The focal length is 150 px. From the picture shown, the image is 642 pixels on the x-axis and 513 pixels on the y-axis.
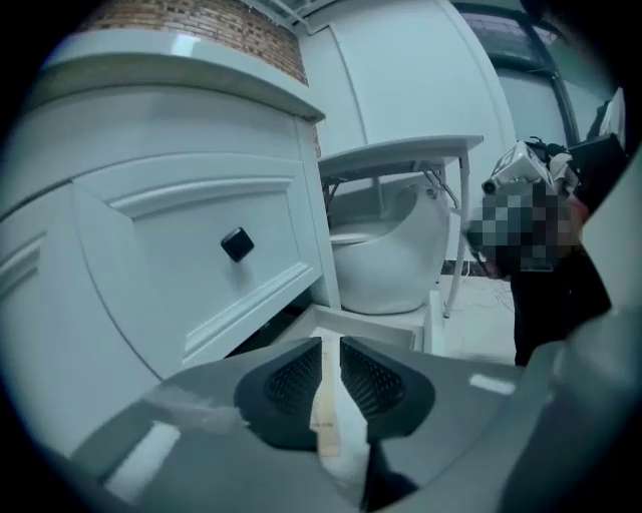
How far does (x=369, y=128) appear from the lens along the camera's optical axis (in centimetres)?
81.9

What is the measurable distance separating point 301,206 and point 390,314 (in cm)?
65.3

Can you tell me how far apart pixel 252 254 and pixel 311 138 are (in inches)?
10.02

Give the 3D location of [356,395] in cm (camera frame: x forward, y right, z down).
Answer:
(7.8, 2.1, 9.0)

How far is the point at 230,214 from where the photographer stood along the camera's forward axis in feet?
0.485

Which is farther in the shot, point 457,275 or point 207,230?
point 457,275

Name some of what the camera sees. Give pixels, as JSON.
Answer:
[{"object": "stick", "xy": [324, 409]}]

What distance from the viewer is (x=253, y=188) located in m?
0.167

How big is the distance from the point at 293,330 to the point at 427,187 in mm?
663

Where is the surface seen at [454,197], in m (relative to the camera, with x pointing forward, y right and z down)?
(0.468, 0.521, -0.243)

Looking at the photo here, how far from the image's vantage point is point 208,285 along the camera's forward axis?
13.0 cm

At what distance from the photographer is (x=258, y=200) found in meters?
0.177

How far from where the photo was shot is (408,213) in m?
0.538

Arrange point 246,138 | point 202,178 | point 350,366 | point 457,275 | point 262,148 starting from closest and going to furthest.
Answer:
point 350,366 < point 202,178 < point 246,138 < point 262,148 < point 457,275

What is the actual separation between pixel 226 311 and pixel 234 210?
0.369 ft

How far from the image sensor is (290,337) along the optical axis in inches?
10.38

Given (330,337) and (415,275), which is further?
(415,275)

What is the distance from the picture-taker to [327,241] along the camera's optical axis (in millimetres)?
317
